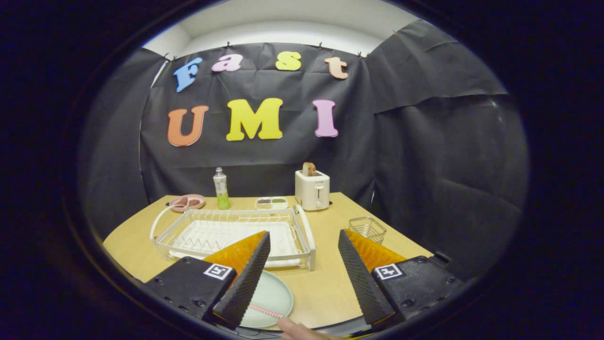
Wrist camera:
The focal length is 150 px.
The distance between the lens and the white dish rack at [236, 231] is 425 mm.
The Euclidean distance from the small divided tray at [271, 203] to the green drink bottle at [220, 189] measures 254 mm.
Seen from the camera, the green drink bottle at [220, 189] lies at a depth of 603 mm.
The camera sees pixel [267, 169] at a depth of 910 mm.
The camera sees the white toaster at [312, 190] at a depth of 632 mm.
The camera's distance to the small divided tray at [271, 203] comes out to 704 mm.
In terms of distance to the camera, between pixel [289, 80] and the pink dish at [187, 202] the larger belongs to pixel [289, 80].
